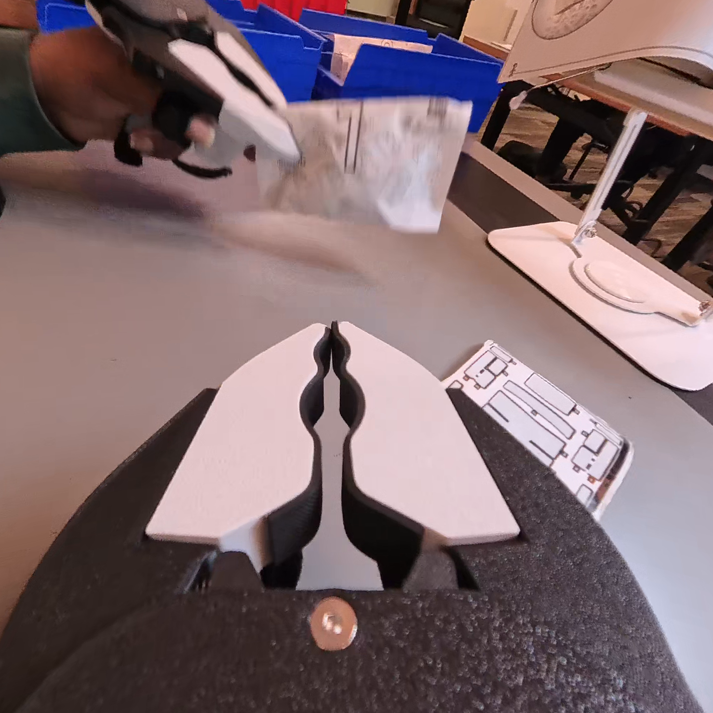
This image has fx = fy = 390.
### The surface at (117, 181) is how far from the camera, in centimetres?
approximately 33.9cm

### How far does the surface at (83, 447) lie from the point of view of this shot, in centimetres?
approximately 17.6cm

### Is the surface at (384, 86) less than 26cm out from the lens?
nope

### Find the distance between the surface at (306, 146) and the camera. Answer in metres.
approximately 0.255m

